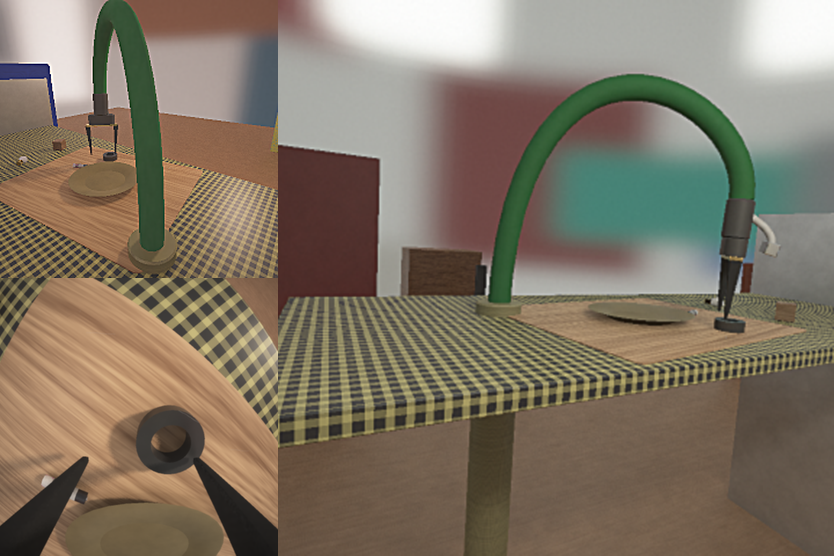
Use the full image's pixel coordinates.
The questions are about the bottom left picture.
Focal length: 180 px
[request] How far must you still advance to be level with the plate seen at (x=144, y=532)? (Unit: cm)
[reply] 2.6 cm in the pointing direction.
